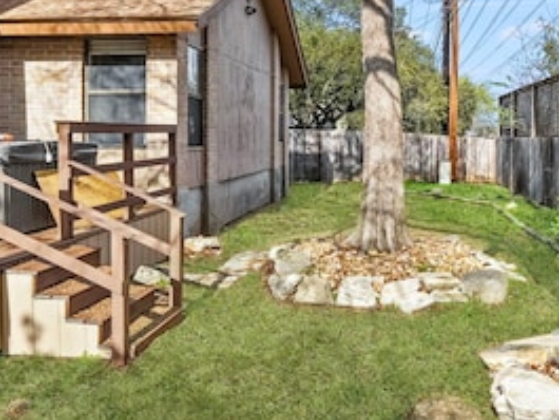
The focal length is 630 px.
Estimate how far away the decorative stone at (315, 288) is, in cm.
571.5
